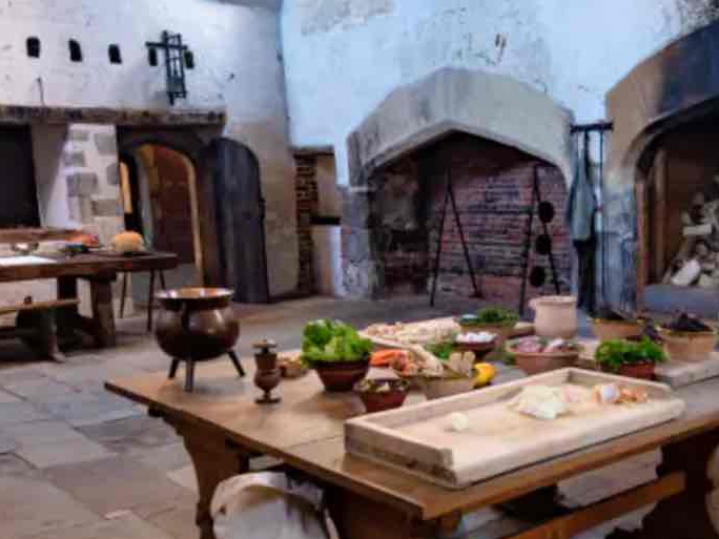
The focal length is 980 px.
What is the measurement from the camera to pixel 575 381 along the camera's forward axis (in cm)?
271

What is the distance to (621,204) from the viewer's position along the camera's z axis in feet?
24.0

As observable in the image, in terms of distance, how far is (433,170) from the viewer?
33.7ft

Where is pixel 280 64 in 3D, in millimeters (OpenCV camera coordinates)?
(-747, -2080, 10672)

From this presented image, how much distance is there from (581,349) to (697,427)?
2.28 ft

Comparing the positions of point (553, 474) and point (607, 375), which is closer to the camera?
point (553, 474)

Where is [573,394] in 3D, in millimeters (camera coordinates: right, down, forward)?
(584, 339, 2579)

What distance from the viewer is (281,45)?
10.7 m

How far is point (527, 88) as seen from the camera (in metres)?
7.92

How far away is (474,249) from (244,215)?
2357 mm

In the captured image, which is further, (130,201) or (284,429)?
(130,201)

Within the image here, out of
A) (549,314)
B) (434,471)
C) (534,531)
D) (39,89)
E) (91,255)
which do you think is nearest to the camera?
(434,471)

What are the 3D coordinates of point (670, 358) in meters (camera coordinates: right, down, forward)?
(0.99, 0.28, 2.97)

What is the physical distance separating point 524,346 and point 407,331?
2.24 feet

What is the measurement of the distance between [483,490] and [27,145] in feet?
27.3

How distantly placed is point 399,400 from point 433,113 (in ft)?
21.5

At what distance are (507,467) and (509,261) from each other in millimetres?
7328

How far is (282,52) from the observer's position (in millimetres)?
10659

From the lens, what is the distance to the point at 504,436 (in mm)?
2270

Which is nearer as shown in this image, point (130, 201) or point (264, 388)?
point (264, 388)

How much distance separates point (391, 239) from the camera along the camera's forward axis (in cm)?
1021

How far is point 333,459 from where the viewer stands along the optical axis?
2263mm

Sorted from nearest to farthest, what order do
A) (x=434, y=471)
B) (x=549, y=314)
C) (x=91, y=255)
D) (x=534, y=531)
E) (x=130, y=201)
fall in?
(x=434, y=471), (x=534, y=531), (x=549, y=314), (x=91, y=255), (x=130, y=201)
